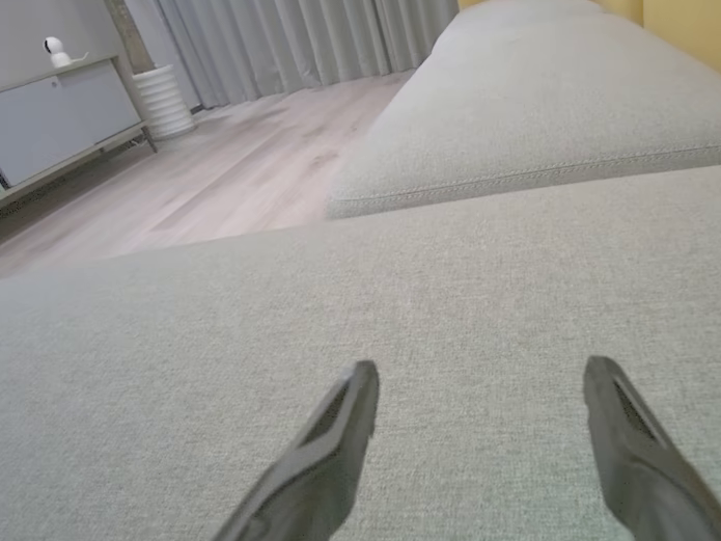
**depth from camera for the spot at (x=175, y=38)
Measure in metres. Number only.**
3.927

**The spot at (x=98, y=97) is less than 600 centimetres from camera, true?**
yes

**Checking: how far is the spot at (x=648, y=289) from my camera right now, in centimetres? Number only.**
22.4

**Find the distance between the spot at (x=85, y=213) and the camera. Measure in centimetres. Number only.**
233.2

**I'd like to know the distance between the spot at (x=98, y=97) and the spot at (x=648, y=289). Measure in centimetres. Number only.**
300.7

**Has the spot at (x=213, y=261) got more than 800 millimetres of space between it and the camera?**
no

